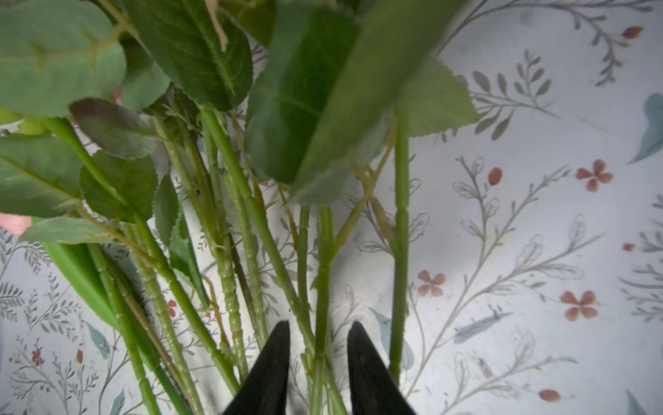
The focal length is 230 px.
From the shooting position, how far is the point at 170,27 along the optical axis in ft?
0.26

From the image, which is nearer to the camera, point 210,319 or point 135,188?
point 135,188

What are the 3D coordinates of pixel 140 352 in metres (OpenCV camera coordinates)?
(-0.116, 0.091, 0.150)

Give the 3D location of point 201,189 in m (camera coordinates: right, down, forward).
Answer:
(-0.060, -0.006, 0.118)

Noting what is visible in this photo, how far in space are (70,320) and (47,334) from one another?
2.9 centimetres

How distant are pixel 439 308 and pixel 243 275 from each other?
0.11m

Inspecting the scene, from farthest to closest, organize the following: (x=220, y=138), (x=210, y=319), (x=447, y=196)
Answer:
(x=210, y=319), (x=447, y=196), (x=220, y=138)

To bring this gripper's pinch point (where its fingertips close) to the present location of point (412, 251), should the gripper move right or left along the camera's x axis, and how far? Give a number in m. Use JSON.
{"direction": "right", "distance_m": 0.050}

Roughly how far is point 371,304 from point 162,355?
0.14 metres

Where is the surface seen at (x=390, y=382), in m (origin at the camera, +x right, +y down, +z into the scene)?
(0.019, 0.046, 0.063)

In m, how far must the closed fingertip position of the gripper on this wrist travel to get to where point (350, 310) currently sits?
0.04

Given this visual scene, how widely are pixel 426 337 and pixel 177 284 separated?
0.13 metres

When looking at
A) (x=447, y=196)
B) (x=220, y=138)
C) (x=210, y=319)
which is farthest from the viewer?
(x=210, y=319)

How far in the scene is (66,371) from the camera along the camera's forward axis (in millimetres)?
181

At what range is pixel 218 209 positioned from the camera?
0.12 meters

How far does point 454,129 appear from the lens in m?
0.12

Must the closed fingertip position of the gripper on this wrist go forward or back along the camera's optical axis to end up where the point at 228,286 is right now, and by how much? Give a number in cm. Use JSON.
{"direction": "forward", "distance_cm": 2.1}

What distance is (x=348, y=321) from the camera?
12.9 cm

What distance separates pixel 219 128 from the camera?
9.6 centimetres

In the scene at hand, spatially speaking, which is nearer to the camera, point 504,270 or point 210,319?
point 504,270

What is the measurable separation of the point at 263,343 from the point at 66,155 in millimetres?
135

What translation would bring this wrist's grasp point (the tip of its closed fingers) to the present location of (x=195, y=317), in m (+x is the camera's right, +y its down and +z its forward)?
(-0.058, 0.001, 0.017)

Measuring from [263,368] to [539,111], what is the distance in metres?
0.15

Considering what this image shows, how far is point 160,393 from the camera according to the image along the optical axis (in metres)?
0.16

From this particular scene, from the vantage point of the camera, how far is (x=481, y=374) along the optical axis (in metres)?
0.12

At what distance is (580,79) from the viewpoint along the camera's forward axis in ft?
0.34

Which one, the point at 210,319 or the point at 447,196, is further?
the point at 210,319
